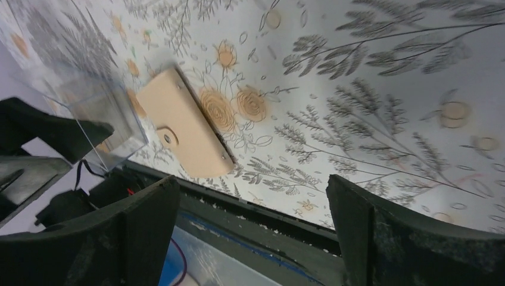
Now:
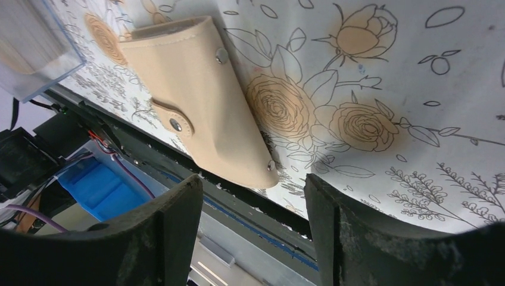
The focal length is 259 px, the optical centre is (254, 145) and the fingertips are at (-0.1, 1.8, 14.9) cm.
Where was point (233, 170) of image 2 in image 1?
[204, 167]
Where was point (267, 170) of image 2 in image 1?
[222, 158]
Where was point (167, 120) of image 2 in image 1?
[163, 137]
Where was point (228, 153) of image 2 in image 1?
[199, 154]
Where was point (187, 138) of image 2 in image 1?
[175, 146]
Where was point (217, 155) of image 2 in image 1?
[194, 158]
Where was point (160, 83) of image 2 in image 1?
[154, 112]
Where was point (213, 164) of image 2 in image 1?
[194, 167]
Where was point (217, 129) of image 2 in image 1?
[187, 133]
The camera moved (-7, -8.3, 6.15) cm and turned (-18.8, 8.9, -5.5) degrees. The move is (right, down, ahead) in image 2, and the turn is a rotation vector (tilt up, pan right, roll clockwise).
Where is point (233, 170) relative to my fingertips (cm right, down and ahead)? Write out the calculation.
In image 1: (204, 167)
Lens distortion: small
Corrected for the turn = (204, 167) rotated by (18.8, -8.9, 5.5) degrees = (160, 72)
Shift in y = 72 - 170 = -98 px
Pixels from centre = 72 - 145 = -73 px
Depth = (focal length * move down - pixels from centre * move ahead) / shift = (259 * (-8.3) - (-73) * 6.15) / (-98) = (-2149.7 - (-448.95)) / (-98) = -1700.75 / (-98) = 17.4 cm
Right of the camera = (x - centre x) * depth / focal length = (233 - 254) * 17.4 / 259 = -1.4 cm
Down from the camera = (y - centre y) * depth / focal length = (170 - 145) * 17.4 / 259 = 1.7 cm
From the fingertips = (right, down, depth) - fingertips = (-1.4, 1.7, 17.4) - (-0.1, 1.8, 14.9) = (-1.3, -0.1, 2.5) cm
Between the fingers? no
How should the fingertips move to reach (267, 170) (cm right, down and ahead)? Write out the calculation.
In image 1: (222, 158)
Lens distortion: small
Corrected for the turn = (222, 158) rotated by (18.8, -8.9, 5.5) degrees = (181, 65)
Shift in y = 65 - 170 = -105 px
Pixels from centre = 65 - 145 = -80 px
Depth = (focal length * move down - pixels from centre * move ahead) / shift = (259 * (-8.3) - (-80) * 6.15) / (-105) = (-2149.7 - (-492)) / (-105) = -1657.7 / (-105) = 15.8 cm
Right of the camera = (x - centre x) * depth / focal length = (267 - 254) * 15.8 / 259 = 0.8 cm
Down from the camera = (y - centre y) * depth / focal length = (170 - 145) * 15.8 / 259 = 1.5 cm
From the fingertips = (right, down, depth) - fingertips = (0.8, 1.5, 15.8) - (-0.1, 1.8, 14.9) = (0.9, -0.3, 0.9) cm
Between the fingers? maybe
